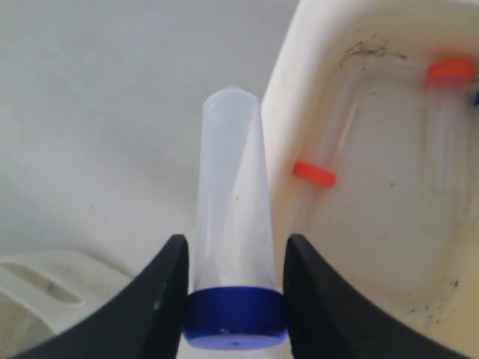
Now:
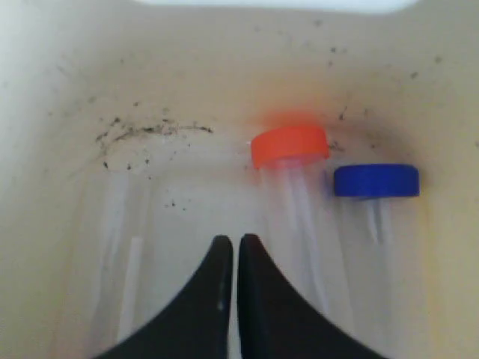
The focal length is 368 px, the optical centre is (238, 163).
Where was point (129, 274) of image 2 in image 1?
[341, 126]
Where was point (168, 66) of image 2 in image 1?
[405, 18]
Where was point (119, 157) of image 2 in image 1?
[349, 64]
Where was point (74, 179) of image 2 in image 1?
[329, 71]
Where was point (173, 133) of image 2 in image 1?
[383, 56]
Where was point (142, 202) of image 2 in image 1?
[355, 91]
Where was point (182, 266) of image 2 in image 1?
[371, 128]
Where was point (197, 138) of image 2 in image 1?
[396, 61]
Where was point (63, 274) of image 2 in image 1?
[312, 117]
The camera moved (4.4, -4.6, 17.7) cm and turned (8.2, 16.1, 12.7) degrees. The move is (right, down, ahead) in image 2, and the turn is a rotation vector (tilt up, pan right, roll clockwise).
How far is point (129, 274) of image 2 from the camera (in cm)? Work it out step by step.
Match in image 1: (341, 126)
Lens distortion: small
With the camera's turn undone = (341, 126) rotated by (-8.2, -16.1, -12.7) degrees = (231, 169)
Shift in y = 169 − 274 = -105 px
Pixels from centre = 169 − 163 = 6 px
Depth = (focal length × move down − pixels from centre × move ahead) / shift = (368 × (-4.6) − 6 × 17.7) / (-105) = (-1692.8 − 106.2) / (-105) = -1799 / (-105) = 17.1 cm
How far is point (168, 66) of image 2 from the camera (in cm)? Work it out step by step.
Match in image 1: (405, 18)
Lens distortion: small
With the camera's turn undone = (405, 18) rotated by (-8.2, -16.1, -12.7) degrees = (262, 65)
Shift in x = 262 − 168 = 94 px
Pixels from centre = 262 − 238 = 24 px
Depth = (focal length × move right − pixels from centre × move ahead) / shift = (368 × 4.4 − 24 × 17.7) / 94 = (1619.2 − 424.8) / 94 = 1194.4 / 94 = 12.7 cm
